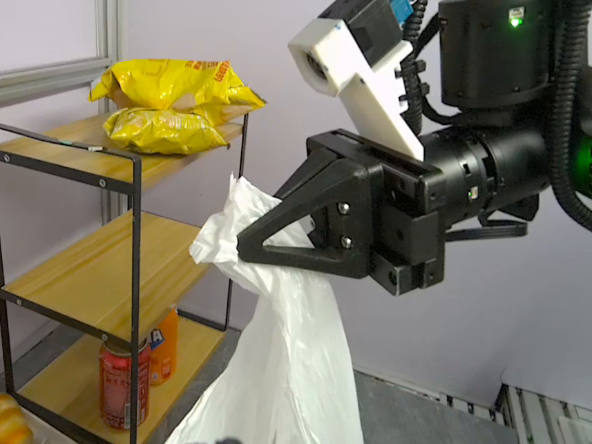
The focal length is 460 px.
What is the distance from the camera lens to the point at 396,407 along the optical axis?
2.440 feet

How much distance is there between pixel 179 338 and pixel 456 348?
445mm

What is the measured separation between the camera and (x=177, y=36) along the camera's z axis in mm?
755

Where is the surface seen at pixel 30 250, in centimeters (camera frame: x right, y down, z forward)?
(-44.0, 4.4, 69.8)

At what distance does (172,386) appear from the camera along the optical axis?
2.175ft

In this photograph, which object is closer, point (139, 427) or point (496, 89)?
point (496, 89)

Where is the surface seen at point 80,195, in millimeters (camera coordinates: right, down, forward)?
(-403, -46, 803)

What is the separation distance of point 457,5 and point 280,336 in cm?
19.9

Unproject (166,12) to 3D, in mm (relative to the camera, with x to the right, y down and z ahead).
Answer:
(-221, -330, 745)

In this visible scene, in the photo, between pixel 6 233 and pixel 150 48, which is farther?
pixel 150 48

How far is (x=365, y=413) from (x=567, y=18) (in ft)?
1.87

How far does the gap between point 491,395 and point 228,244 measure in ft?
2.35

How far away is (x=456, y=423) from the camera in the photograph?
2.428 feet

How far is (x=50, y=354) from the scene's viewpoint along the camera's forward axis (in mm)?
679

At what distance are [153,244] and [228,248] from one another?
0.47 m

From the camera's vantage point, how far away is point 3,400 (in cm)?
54.3

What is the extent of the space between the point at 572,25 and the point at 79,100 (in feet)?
2.32

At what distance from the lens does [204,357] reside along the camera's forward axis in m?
0.73

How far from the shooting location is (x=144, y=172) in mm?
449

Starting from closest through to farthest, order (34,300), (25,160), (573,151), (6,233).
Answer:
(573,151)
(25,160)
(34,300)
(6,233)

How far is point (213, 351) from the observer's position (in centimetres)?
76.4

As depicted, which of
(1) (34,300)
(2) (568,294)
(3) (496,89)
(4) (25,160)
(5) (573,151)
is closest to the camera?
(3) (496,89)

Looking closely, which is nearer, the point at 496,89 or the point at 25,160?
the point at 496,89
